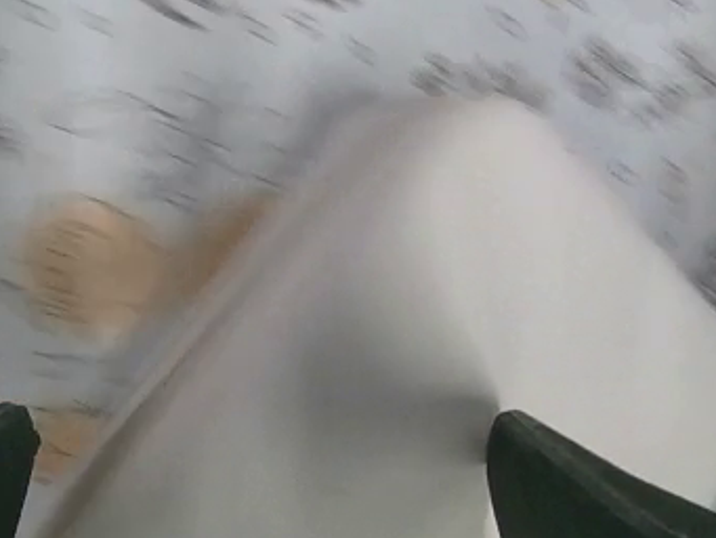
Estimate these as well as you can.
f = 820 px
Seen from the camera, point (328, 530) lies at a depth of 0.143 metres.
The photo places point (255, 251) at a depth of 0.157 metres.
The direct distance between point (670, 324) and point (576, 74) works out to 0.076 metres.
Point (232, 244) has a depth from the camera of 0.181 metres.
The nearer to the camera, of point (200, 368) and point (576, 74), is point (200, 368).
